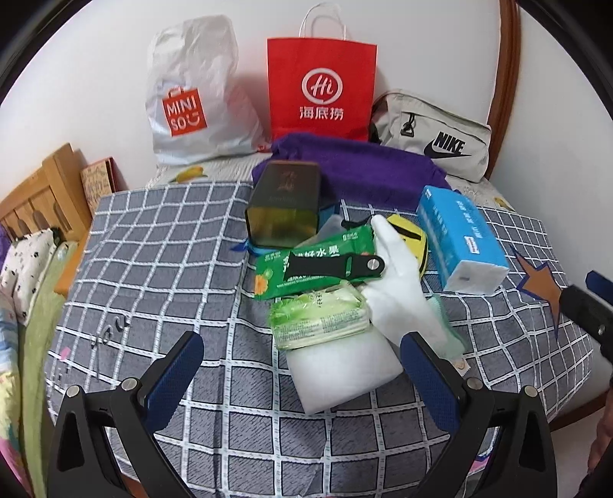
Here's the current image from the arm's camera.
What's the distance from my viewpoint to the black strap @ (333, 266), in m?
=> 0.217 meters
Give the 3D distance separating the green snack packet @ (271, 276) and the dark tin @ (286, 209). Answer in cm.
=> 7.1 centimeters
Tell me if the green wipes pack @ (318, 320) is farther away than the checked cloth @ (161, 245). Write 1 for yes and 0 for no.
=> 0
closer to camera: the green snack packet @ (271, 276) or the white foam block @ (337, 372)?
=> the white foam block
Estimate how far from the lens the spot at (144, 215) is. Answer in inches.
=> 12.6 inches
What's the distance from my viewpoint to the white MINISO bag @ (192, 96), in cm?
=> 31.5 centimeters
